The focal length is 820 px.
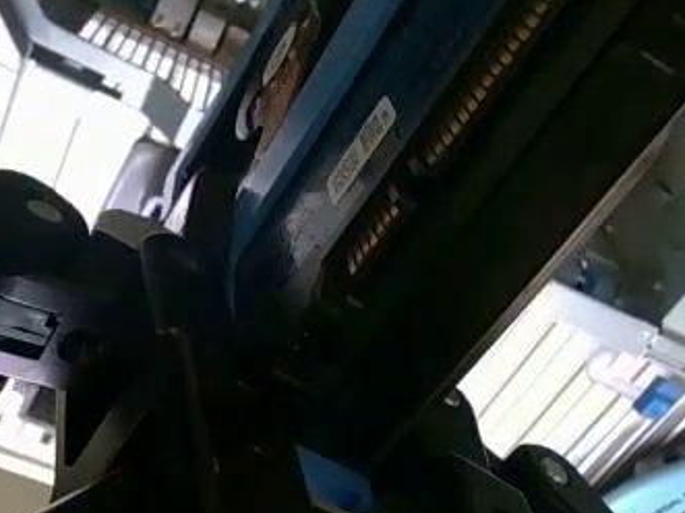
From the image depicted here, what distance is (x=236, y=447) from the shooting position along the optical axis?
0.275 feet

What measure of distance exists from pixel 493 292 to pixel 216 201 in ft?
0.199

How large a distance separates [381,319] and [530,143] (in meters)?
0.028

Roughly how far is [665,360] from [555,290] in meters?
0.069

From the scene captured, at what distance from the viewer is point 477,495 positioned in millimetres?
99

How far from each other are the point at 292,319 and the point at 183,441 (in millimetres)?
29

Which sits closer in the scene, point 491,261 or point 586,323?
point 491,261

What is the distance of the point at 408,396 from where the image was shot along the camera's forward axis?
10.8 centimetres

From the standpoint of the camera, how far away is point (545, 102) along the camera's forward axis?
0.093 metres

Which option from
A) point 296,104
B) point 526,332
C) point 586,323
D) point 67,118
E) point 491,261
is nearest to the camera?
point 491,261

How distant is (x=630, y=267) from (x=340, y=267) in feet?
1.065

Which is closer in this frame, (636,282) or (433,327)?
(433,327)

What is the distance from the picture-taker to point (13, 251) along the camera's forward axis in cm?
9.6

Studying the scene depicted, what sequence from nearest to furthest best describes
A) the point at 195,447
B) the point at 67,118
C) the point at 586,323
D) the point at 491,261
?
the point at 195,447, the point at 491,261, the point at 586,323, the point at 67,118

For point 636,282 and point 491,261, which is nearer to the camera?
point 491,261

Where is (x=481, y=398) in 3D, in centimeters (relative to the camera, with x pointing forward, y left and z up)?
(59.1, -9.7, -10.1)

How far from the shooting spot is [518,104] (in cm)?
9.4

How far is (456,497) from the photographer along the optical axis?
99 mm

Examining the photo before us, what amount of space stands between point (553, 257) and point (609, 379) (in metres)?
0.341

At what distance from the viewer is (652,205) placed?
40.8 cm

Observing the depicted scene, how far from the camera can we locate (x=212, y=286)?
118mm

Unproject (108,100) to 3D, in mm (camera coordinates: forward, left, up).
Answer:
(314, 91, 61)

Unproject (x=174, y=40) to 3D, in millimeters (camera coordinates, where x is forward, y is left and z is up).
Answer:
(405, 84, 107)
